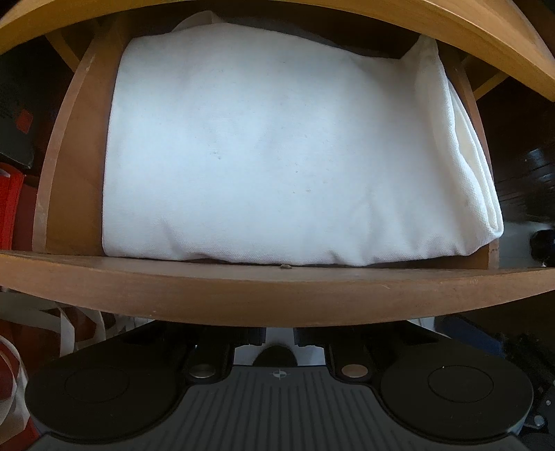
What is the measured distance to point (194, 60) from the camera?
0.161 metres

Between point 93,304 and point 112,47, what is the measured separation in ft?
0.648

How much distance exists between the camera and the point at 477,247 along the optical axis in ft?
0.446

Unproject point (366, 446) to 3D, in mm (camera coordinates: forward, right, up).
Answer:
(36, 17, -42)

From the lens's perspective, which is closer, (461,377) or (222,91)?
(461,377)

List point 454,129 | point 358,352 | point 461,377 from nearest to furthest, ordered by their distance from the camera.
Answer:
point 461,377, point 358,352, point 454,129

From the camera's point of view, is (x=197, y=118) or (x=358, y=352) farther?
(x=197, y=118)

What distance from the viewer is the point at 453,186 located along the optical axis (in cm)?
14.4

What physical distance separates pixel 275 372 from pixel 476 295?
0.298 feet

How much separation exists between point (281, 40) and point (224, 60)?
0.049 m

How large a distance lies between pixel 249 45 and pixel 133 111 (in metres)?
0.103

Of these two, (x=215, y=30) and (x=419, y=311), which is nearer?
(x=419, y=311)

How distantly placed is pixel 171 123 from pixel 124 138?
0.128 ft

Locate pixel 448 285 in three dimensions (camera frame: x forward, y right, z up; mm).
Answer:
(84, 66, -20)

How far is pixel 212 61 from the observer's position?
0.527 ft

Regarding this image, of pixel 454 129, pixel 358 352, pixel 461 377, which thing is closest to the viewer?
pixel 461 377

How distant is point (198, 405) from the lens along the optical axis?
4.9cm

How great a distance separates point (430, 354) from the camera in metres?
0.062

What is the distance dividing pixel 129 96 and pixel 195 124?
0.216 ft

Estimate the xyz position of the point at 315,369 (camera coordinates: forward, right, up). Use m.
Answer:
(0.061, 0.010, -0.036)

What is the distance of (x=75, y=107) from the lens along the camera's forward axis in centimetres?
11.5

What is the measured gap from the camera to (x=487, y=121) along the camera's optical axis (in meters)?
0.215

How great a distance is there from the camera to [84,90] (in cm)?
11.9
